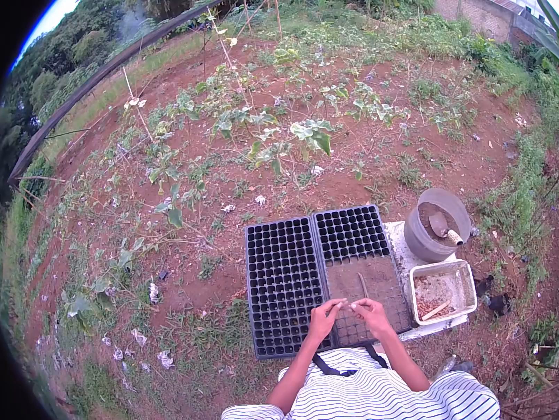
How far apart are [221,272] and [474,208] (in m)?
2.312

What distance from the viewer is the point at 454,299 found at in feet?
1.920

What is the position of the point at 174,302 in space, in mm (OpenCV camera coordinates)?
(-883, 735, 1489)

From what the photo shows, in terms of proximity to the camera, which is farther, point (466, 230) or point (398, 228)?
point (398, 228)

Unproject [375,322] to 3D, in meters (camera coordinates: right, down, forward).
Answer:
(0.234, 0.288, 0.450)

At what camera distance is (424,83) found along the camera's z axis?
2.437 m

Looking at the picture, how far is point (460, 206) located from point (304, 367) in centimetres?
77.2

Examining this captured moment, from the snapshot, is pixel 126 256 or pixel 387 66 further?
pixel 387 66

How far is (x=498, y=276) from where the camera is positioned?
0.934 m

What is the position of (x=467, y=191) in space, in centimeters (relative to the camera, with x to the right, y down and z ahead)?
(190.4, -19.7, 156.2)

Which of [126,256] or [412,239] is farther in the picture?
[412,239]

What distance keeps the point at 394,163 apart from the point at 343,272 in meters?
1.494

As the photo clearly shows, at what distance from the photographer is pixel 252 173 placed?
208.4cm

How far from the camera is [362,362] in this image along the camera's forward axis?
426mm

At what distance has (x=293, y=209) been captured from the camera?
1.706 meters

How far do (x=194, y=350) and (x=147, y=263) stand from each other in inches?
40.13

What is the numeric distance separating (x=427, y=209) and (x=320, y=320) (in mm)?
599

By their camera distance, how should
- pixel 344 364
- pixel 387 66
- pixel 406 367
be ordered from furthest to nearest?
pixel 387 66
pixel 344 364
pixel 406 367

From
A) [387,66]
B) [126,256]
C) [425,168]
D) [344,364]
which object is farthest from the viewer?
[387,66]

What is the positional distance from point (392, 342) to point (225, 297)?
1.298m

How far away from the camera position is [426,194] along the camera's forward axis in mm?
701

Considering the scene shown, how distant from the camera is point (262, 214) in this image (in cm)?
180.6

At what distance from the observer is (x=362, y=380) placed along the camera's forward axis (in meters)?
0.303
